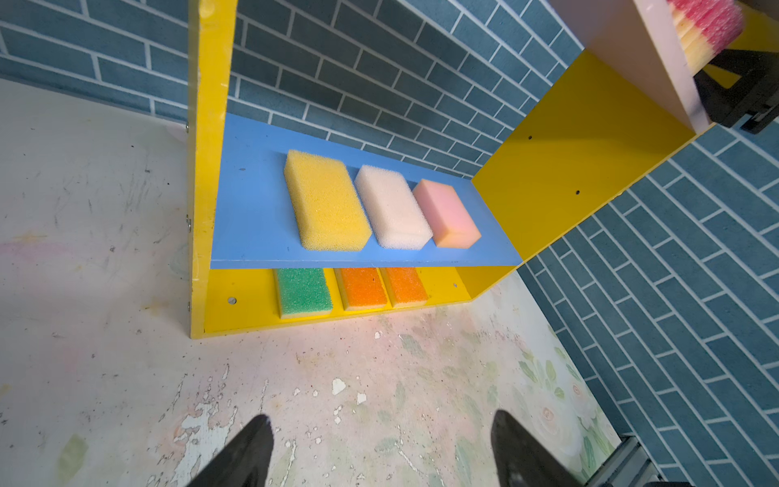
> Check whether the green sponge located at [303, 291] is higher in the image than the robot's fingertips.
Yes.
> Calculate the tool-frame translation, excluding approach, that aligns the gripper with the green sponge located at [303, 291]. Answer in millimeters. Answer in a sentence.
To center the green sponge located at [303, 291] on the tool axis, the gripper moves 100 millimeters to the left and 109 millimeters down.
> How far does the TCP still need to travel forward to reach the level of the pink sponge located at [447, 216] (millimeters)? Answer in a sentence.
Counting only the direction the gripper points, the pink sponge located at [447, 216] is ahead of the jaw tips by 309 millimeters.
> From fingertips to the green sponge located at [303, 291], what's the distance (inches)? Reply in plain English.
Straight-line range from the fingertips to the green sponge located at [303, 291]: 12 inches.
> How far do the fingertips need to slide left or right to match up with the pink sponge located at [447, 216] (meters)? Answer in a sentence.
To line the gripper up with the pink sponge located at [447, 216], it needs to move 0.10 meters to the right.
